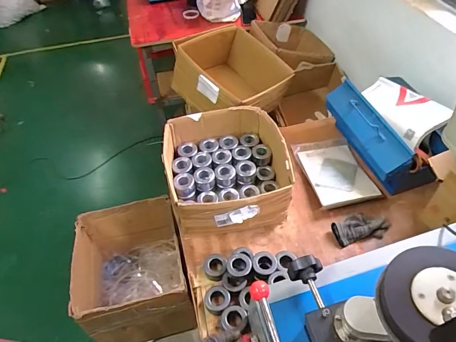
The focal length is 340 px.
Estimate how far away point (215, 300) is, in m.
0.813
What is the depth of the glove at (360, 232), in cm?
94.4
